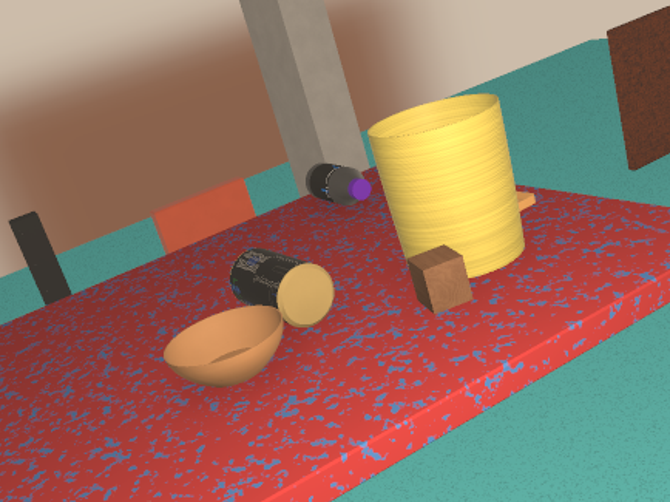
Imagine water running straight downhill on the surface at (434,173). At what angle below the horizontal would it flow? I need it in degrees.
89

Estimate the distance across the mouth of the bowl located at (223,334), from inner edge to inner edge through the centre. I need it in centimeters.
11.6

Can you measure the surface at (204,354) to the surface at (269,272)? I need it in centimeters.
10.5

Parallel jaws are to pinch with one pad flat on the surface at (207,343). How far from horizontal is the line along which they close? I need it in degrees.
38

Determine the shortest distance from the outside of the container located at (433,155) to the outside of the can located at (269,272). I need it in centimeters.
8.9

